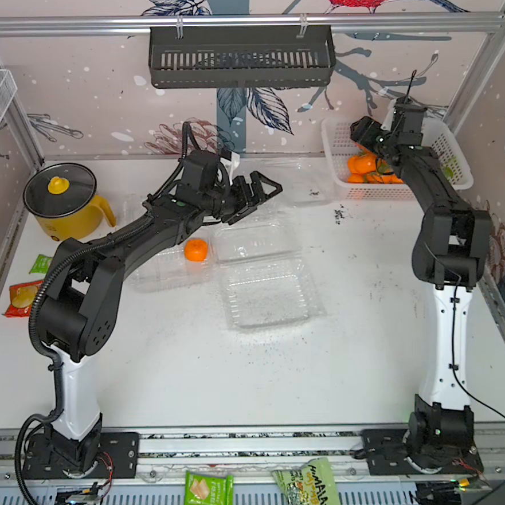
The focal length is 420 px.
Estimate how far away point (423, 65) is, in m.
1.063
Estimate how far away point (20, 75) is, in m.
1.068
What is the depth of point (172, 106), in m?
1.161
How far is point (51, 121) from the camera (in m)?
1.187
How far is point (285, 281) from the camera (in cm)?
97.3
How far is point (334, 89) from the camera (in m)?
1.118
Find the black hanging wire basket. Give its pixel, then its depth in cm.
(293, 55), 95.6 cm
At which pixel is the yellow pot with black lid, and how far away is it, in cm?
(63, 199), 108.3 cm
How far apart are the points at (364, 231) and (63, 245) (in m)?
0.792
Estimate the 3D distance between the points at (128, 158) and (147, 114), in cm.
16.3
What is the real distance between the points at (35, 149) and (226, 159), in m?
0.669
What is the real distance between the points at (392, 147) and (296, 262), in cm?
32.5
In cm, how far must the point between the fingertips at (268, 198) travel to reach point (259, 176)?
9.6
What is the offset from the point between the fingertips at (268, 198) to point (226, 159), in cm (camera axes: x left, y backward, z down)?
9.0, 2.6, -8.1
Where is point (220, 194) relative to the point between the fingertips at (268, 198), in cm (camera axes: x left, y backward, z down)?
10.4, 11.4, -0.8
